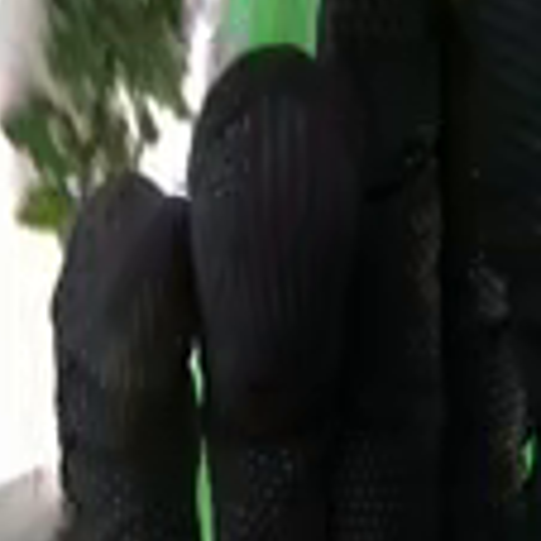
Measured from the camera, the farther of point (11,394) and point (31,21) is point (11,394).
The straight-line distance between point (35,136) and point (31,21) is 0.33 m.
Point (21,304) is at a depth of 3.32 m.
